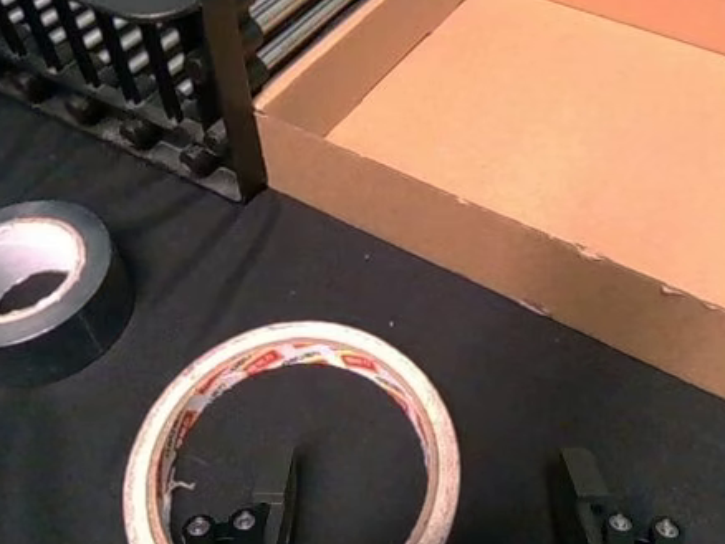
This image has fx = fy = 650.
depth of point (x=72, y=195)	26.6 cm
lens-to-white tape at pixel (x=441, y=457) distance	18.2 cm
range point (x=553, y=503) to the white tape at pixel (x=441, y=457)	3.5 cm
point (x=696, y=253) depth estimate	23.4 cm
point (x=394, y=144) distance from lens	27.7 cm
